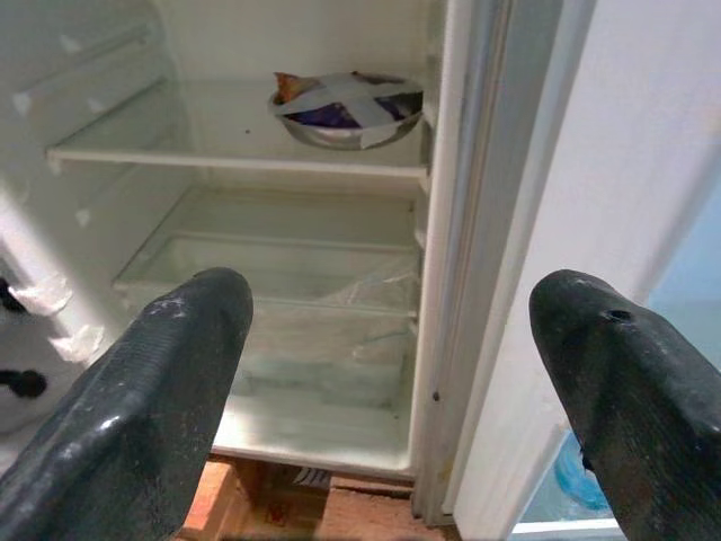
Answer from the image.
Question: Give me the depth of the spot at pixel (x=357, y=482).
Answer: 65.9 cm

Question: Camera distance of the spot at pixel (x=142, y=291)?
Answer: 56.6 cm

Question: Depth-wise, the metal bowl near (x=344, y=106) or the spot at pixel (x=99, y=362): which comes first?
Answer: the spot at pixel (x=99, y=362)

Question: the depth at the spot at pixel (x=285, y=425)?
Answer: 67.0 cm

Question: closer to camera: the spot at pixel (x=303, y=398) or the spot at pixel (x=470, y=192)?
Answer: the spot at pixel (x=470, y=192)

